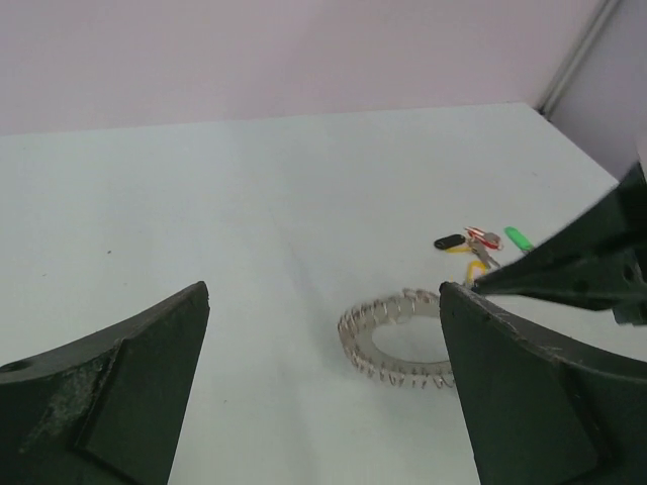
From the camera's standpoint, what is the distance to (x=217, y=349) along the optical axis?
41.4cm

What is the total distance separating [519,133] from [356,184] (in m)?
0.418

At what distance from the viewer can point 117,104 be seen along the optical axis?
604mm

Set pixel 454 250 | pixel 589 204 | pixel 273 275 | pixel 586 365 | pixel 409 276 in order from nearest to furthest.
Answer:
pixel 586 365
pixel 273 275
pixel 409 276
pixel 454 250
pixel 589 204

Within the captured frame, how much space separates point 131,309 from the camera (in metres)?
0.428

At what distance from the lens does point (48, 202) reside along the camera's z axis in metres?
0.506

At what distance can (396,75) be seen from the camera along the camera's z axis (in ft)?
2.407

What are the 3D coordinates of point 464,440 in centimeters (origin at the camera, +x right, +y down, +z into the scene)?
(13.8, 19.5, 39.2)

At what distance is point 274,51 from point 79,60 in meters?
0.277

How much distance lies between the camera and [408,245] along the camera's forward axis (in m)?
0.556

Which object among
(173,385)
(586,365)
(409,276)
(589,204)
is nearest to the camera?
(586,365)

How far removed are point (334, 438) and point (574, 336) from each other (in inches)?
13.25

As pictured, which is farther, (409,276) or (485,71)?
(485,71)

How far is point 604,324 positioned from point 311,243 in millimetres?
400

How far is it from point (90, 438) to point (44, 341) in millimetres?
399

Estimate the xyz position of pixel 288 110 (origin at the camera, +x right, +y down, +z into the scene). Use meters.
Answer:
(-0.069, -0.245, 0.715)

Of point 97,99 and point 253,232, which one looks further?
point 97,99

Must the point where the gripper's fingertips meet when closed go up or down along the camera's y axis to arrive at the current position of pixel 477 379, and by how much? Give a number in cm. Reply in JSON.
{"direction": "down", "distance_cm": 2.1}

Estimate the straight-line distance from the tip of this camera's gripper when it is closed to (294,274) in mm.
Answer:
346

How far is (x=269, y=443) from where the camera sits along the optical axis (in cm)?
36.4

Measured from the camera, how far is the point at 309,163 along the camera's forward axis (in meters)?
0.640

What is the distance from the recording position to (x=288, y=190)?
23.25 inches

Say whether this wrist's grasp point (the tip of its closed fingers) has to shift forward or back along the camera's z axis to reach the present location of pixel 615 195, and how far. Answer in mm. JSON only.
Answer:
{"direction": "forward", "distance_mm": 38}

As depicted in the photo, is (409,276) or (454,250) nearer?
(409,276)

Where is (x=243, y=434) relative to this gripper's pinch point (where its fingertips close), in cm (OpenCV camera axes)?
(-7.6, 15.8, 21.5)

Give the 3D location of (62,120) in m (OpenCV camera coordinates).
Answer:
(-0.401, -0.189, 0.592)
